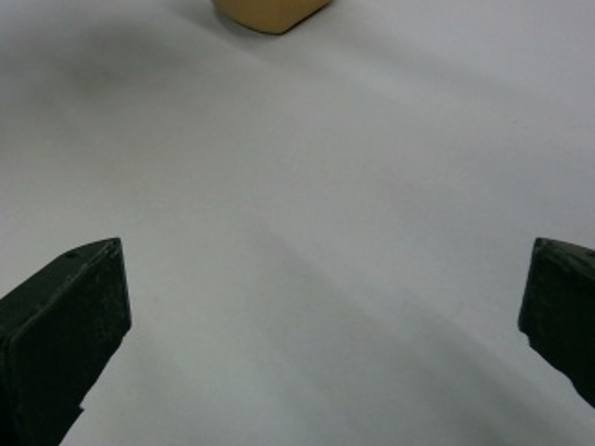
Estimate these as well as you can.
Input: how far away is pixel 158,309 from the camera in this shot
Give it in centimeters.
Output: 14.8
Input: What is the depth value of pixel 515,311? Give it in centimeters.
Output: 13.1
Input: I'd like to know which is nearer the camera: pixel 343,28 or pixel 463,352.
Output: pixel 463,352
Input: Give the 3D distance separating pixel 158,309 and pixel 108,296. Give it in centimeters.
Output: 7.0
